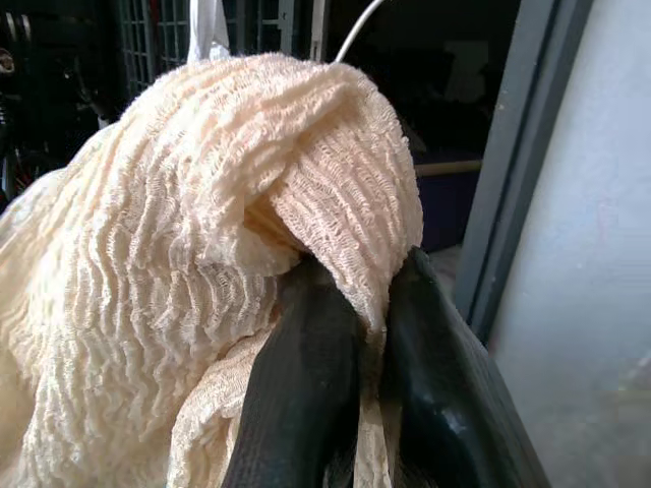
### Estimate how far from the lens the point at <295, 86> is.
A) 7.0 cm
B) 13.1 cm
A) 7.0 cm

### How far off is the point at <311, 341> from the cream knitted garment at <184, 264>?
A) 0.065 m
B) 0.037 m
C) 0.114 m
B) 0.037 m

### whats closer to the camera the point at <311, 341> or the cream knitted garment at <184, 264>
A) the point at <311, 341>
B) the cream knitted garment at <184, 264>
A) the point at <311, 341>

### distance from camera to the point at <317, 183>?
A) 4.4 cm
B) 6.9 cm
B) 6.9 cm

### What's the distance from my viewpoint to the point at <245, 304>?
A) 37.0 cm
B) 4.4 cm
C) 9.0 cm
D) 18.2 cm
C) 9.0 cm

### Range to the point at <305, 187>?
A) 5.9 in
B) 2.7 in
B) 2.7 in

